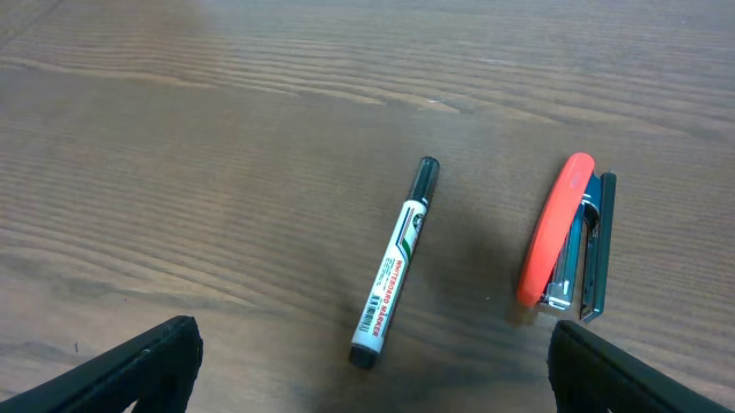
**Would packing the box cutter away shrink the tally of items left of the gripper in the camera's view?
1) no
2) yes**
1

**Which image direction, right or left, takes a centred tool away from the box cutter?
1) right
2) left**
2

